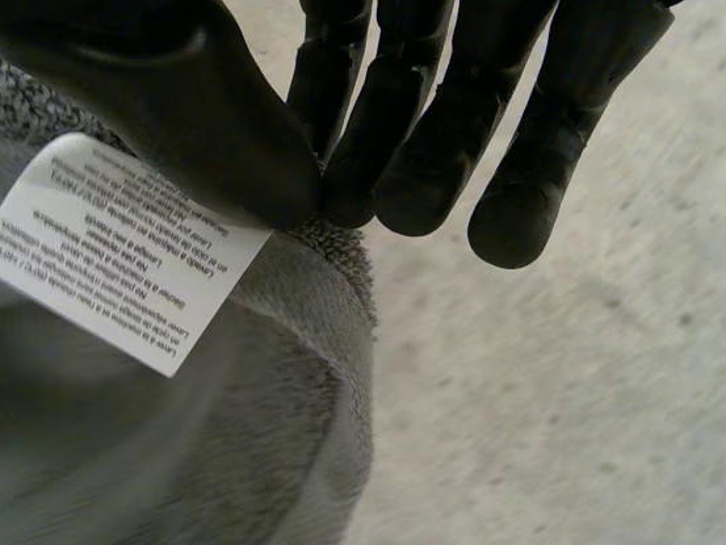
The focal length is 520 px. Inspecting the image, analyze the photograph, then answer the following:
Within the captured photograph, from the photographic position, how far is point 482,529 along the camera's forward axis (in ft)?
1.494

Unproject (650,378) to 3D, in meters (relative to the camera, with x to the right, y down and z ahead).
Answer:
(0.256, 0.095, 0.468)

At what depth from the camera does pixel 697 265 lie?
0.485 m

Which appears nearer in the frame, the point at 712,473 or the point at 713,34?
the point at 712,473

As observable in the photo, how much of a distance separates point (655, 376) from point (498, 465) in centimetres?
16.2

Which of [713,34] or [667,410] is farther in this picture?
[713,34]

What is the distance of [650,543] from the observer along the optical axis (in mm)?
438

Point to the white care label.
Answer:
[114,248]

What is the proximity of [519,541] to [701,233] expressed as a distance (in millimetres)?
328

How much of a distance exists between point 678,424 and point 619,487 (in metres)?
0.076

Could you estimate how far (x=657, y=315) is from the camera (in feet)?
1.575

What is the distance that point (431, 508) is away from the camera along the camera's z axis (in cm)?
46.4

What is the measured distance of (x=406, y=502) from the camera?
467 millimetres

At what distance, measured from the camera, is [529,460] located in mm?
465

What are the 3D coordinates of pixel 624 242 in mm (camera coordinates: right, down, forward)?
(248, -29, 499)

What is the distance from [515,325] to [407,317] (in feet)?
0.333

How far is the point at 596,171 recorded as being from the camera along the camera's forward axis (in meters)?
0.517
